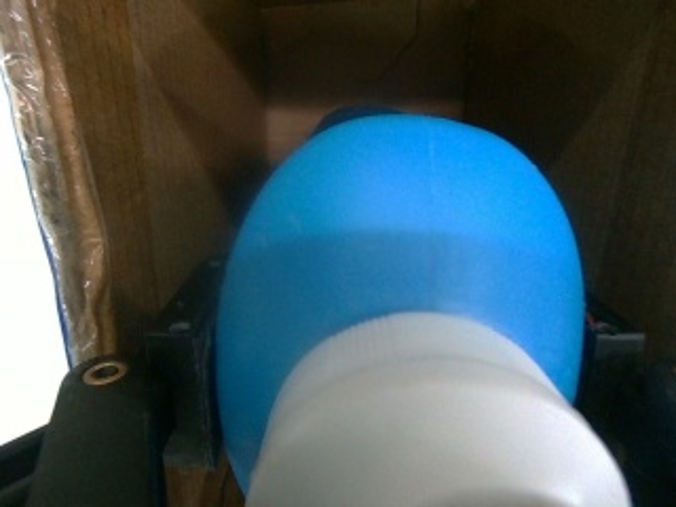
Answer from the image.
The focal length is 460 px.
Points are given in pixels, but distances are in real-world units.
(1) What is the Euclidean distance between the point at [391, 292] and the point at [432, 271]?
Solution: around 0.7 centimetres
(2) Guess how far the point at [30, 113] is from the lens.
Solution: around 6.3 centimetres
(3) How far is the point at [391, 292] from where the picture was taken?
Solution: around 6.7 centimetres
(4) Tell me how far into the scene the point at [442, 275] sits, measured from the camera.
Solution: around 6.8 centimetres
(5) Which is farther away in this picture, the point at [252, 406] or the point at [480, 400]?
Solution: the point at [252, 406]
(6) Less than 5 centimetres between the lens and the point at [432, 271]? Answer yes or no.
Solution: no
